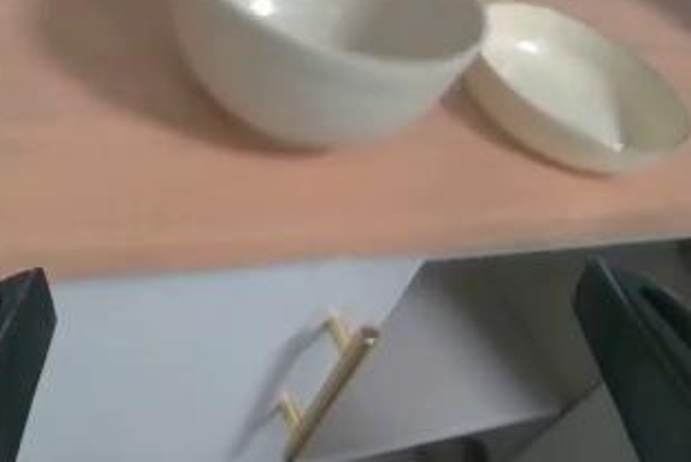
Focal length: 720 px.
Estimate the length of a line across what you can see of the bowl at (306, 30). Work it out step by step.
Physical size ~ 12.8 cm
Edge pixels: (175, 30), (482, 30)
Size in the image = 482 - 175 = 307 px
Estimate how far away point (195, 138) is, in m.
0.31
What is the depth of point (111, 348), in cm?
33.3
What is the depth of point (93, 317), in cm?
30.6
